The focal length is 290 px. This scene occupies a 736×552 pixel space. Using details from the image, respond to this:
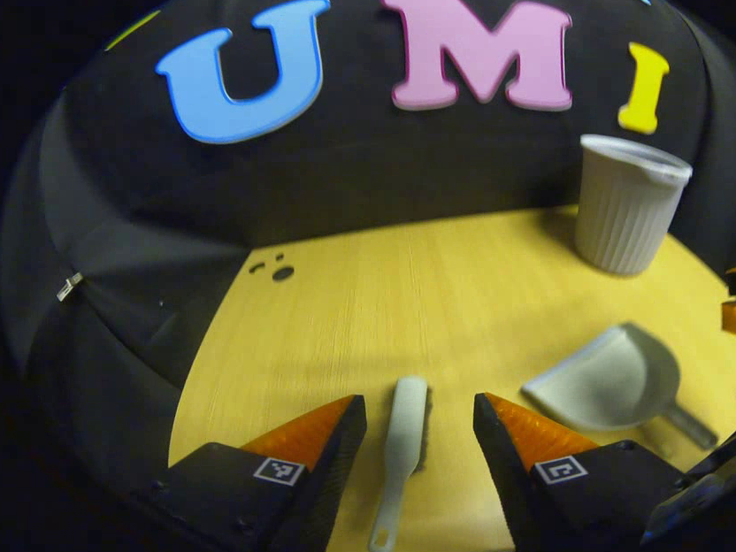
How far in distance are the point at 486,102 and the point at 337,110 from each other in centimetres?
21.2

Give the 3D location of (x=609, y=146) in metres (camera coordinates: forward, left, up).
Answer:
(0.282, -0.374, 0.242)

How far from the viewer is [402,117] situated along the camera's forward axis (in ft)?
1.10

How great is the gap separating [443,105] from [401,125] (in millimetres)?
69

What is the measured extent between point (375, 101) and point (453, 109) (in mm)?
110

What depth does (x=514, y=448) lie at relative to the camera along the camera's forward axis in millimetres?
74

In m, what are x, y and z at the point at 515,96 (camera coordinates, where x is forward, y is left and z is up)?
(0.291, -0.201, 0.300)

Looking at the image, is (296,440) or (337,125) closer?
(296,440)

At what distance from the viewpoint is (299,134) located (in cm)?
35.2

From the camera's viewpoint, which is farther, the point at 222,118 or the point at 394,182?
the point at 394,182

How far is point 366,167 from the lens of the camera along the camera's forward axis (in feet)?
1.33

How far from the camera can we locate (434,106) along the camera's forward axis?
319 mm

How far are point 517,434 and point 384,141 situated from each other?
0.41m

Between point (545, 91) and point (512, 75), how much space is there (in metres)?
0.06

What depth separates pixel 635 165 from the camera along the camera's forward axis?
20.6 centimetres

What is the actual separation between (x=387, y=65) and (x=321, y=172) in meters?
0.21

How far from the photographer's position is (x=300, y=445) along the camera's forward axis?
8.8 cm

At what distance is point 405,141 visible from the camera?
0.37m

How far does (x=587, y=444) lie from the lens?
6.0 centimetres

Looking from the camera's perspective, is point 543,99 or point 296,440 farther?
point 543,99

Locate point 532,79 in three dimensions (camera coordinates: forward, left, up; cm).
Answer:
(26.0, -22.1, 32.8)
